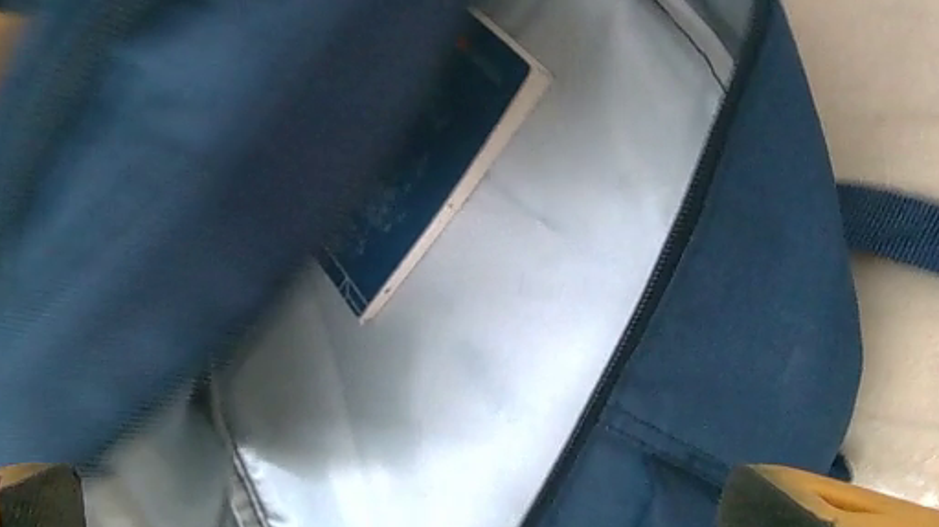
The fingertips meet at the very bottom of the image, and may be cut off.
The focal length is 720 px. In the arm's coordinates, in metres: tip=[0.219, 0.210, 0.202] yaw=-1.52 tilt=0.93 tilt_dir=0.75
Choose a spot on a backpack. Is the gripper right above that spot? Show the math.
Backpack: pixel (441, 292)
Spot straight below the gripper: (721, 446)
Offset right in the image ≈ -0.121 m
Offset up in the image ≈ 0.055 m
Image right, in the arm's axes = (cos(yaw), sin(yaw)) = (cos(-1.52), sin(-1.52)) = (0.051, -0.999)
Image up, in the arm's axes = (-sin(yaw), cos(yaw)) = (0.999, 0.051)
Move = offset right * image right + offset up * image up = -0.121 * (0.051, -0.999) + 0.055 * (0.999, 0.051) = (0.049, 0.124) m
New position = tip + move = (0.219, 0.210) + (0.049, 0.124) = (0.268, 0.334) m
Length of the move = sqrt(0.049^2 + 0.124^2) = 0.133 m
Lined up (within 0.02 m)? 0.133 >= 0.02, so no
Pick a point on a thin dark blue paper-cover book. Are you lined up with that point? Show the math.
Thin dark blue paper-cover book: pixel (491, 87)
Spot straight below the gripper: (721, 446)
Offset right in the image ≈ -0.080 m
Offset up in the image ≈ 0.131 m
Image right, in the arm's axes = (cos(yaw), sin(yaw)) = (cos(-1.52), sin(-1.52)) = (0.051, -0.999)
Image up, in the arm's axes = (-sin(yaw), cos(yaw)) = (0.999, 0.051)
Move = offset right * image right + offset up * image up = -0.080 * (0.051, -0.999) + 0.131 * (0.999, 0.051) = (0.127, 0.087) m
New position = tip + move = (0.219, 0.210) + (0.127, 0.087) = (0.346, 0.297) m
Length of the move = sqrt(0.127^2 + 0.087^2) = 0.154 m
Lined up (within 0.02 m)? 0.154 >= 0.02, so no
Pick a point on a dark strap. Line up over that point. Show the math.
Dark strap: pixel (903, 228)
Spot straight below the gripper: (721, 446)
Offset right in the image ≈ 0.041 m
Offset up in the image ≈ 0.063 m
Image right, in the arm's axes = (cos(yaw), sin(yaw)) = (cos(-1.52), sin(-1.52)) = (0.051, -0.999)
Image up, in the arm's axes = (-sin(yaw), cos(yaw)) = (0.999, 0.051)
Move = offset right * image right + offset up * image up = 0.041 * (0.051, -0.999) + 0.063 * (0.999, 0.051) = (0.065, -0.038) m
New position = tip + move = (0.219, 0.210) + (0.065, -0.038) = (0.284, 0.172) m
Length of the move = sqrt(0.065^2 + (-0.038)^2) = 0.075 m
Lined up to begin with (within 0.02 m)? 0.075 >= 0.02, so no
